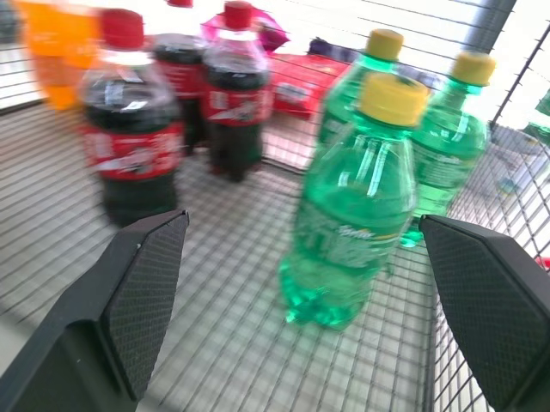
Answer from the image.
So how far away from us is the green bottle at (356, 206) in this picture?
16.4 cm.
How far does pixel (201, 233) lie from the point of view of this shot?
29.9 cm.
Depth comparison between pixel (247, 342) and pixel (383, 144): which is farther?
Pixel (247, 342).
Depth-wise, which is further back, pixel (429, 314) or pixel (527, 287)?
Pixel (429, 314).
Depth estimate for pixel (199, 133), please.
36.3 cm.
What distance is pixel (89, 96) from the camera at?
21.3 cm.
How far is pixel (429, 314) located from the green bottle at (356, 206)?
15.4 cm.
